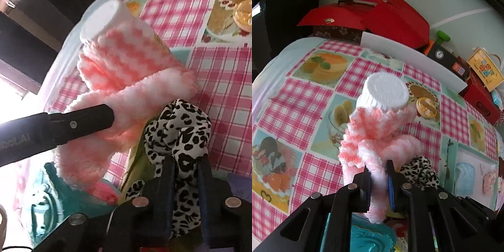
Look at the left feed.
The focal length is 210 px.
- depth to pixel column 69, row 88: 36.2 centimetres
- distance from camera to the bottle located at column 101, row 18: 16.4 centimetres
- sensor-to-pixel column 13, row 101 distance: 220.5 centimetres
